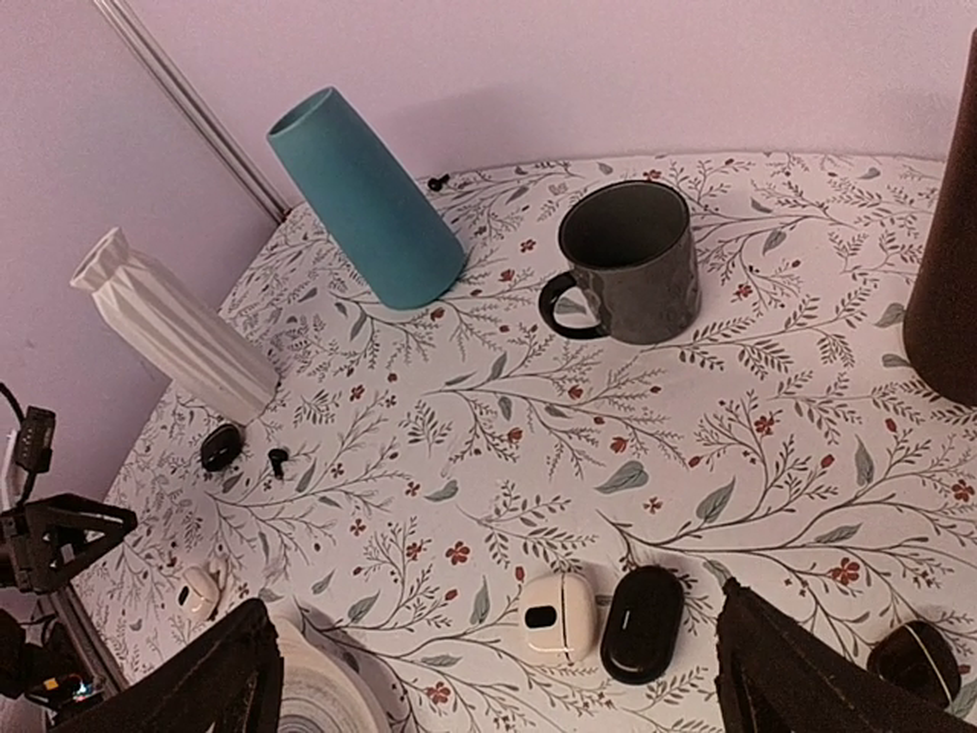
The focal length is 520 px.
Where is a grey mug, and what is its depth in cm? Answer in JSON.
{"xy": [626, 235], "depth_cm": 36.6}
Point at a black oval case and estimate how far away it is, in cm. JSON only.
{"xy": [638, 640], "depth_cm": 23.6}
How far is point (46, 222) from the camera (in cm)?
52.8
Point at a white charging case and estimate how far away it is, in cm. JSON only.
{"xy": [557, 610], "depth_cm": 26.2}
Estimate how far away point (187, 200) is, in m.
0.718
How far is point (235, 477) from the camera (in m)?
0.478
